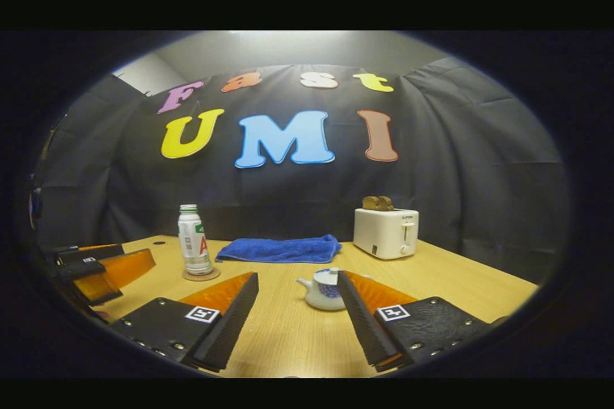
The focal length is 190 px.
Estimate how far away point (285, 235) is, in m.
0.686
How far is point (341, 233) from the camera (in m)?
0.649
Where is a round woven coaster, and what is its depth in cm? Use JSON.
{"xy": [213, 274], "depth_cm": 37.0}
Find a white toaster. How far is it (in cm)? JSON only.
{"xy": [385, 229], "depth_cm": 40.4}
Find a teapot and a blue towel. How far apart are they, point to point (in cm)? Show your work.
Teapot: at (324, 299), depth ≈ 23.2 cm
Blue towel: at (261, 250), depth ≈ 49.3 cm
Difference across the image ≈ 11.7 cm
Depth difference = 49.3 - 23.2 = 26.1 cm
Distance = √(difference across the image² + depth difference²) = √(11.7² + 26.1²) = 28.6 cm
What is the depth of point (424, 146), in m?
0.514
